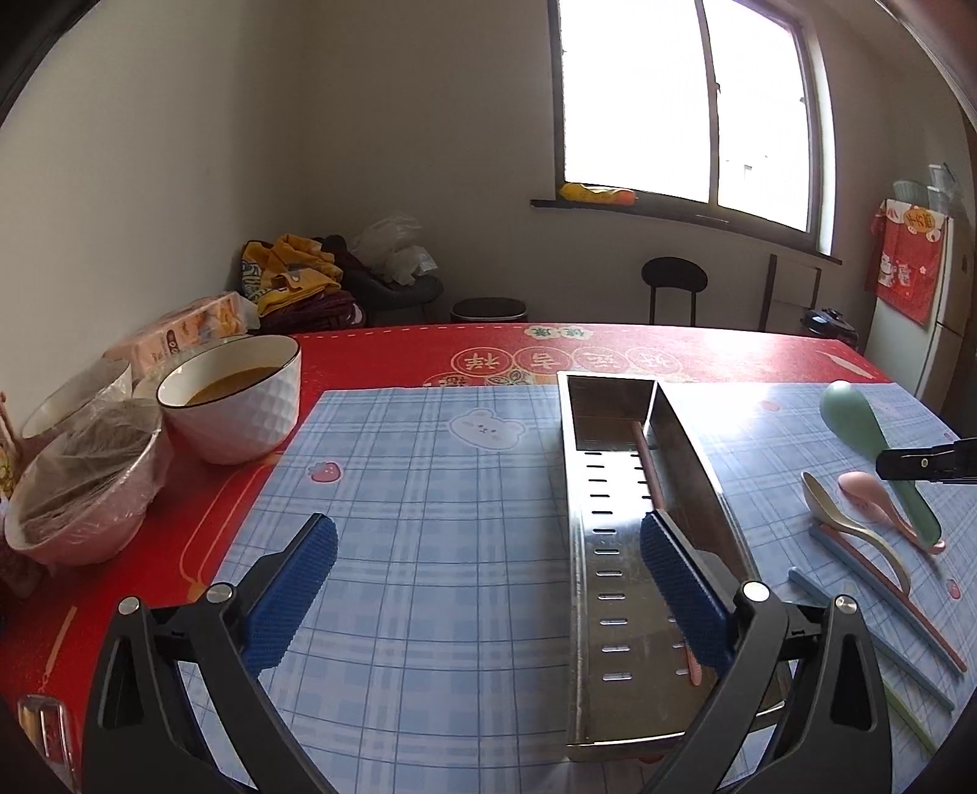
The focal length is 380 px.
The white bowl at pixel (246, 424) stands 70 mm high.
